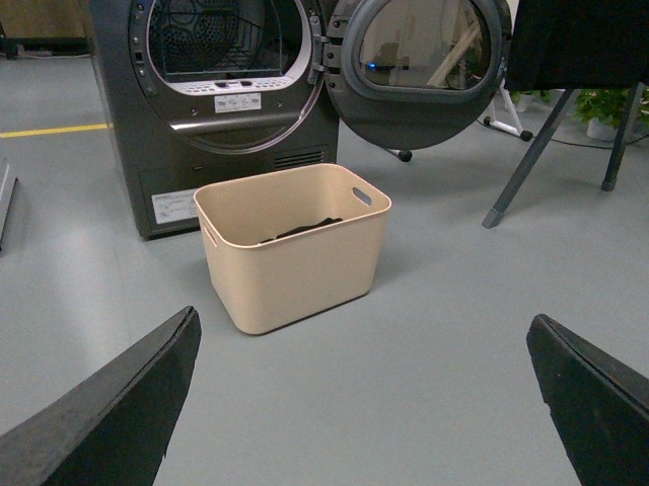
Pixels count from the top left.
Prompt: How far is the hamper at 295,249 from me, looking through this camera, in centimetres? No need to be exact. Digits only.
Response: 75

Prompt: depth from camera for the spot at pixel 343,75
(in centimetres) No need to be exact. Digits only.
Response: 101

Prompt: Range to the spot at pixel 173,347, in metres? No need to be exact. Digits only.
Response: 0.08

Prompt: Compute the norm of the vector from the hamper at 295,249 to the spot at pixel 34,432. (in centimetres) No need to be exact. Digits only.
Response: 69

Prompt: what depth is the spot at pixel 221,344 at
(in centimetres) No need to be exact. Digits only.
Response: 80

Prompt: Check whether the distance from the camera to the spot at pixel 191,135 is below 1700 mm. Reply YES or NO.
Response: YES

